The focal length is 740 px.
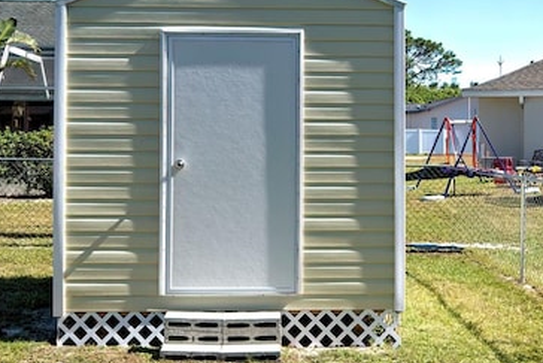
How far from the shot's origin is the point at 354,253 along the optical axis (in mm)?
5601

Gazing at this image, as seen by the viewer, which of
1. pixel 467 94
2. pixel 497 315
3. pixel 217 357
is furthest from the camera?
pixel 467 94

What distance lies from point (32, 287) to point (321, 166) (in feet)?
11.8

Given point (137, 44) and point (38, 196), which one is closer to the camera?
point (137, 44)

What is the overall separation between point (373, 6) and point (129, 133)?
208cm

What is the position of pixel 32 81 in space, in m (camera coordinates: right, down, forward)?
(-6.22, -2.60, 18.97)

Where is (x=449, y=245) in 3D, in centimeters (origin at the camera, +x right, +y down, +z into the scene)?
(231, 83, 968)

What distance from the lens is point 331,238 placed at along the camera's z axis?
220 inches

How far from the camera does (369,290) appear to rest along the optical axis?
5.61m

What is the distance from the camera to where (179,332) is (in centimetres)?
541

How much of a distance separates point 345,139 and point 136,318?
207cm

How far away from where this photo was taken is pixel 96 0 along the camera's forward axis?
17.9 ft

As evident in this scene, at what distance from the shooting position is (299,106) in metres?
5.51

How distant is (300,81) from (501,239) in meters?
5.94

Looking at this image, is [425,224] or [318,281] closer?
[318,281]

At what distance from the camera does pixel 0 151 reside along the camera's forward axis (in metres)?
14.6

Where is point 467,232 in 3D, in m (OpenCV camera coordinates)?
(2.89, 0.74, 10.98)

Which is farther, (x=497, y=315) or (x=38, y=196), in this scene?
(x=38, y=196)

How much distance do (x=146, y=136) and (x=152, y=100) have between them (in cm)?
27

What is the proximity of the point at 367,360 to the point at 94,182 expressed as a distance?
2343 millimetres

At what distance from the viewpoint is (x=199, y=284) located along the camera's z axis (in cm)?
554

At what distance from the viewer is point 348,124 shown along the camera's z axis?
219 inches

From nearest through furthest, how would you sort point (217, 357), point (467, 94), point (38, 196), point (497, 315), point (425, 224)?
point (217, 357), point (497, 315), point (425, 224), point (38, 196), point (467, 94)
